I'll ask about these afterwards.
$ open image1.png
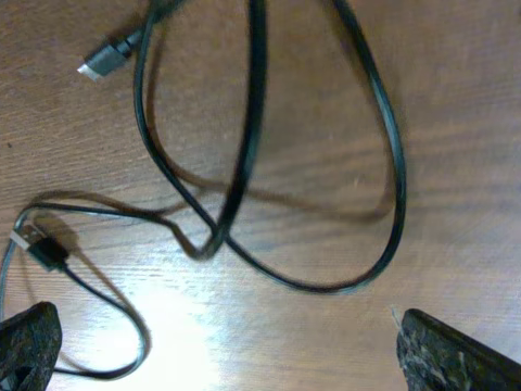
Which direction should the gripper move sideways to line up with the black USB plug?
left
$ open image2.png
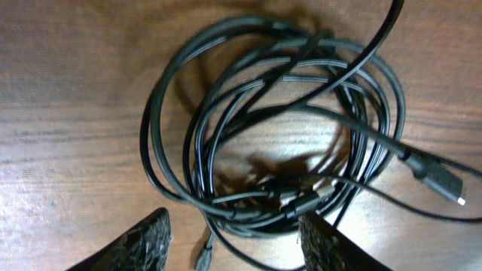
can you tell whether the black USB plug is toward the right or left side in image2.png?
right
